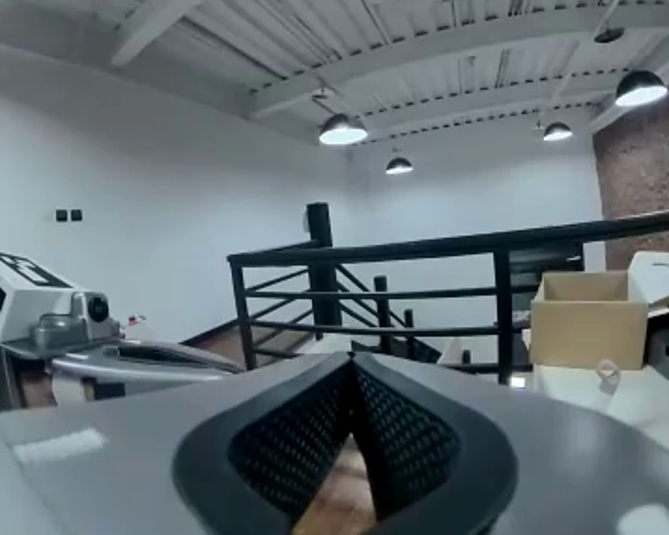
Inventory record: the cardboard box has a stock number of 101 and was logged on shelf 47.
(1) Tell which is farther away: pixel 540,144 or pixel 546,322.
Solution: Pixel 540,144
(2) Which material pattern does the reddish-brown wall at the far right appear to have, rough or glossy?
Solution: Rough
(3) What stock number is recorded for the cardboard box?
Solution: The recorded stock number of the cardboard box is 101.
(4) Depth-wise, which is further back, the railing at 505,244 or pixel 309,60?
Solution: Pixel 309,60
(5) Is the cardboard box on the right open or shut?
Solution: The cardboard box is open at the top.
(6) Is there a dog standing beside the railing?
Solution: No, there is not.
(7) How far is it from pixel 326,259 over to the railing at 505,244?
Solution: 80.1 cm
